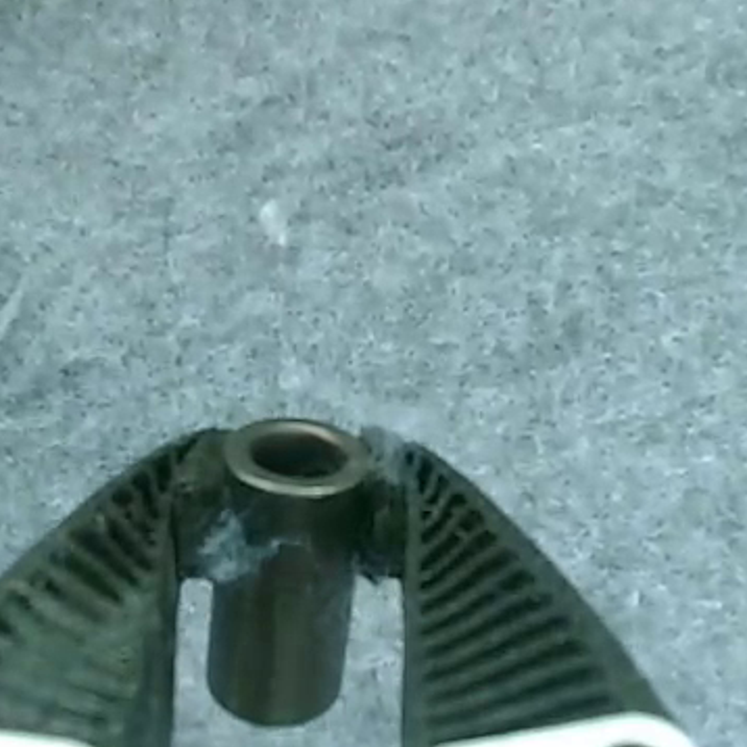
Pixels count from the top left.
the dark metal cylindrical sleeve at (309, 612) - width (inches) ... 0.6
the dark metal cylindrical sleeve at (309, 612) max extent (inches) ... 1.5
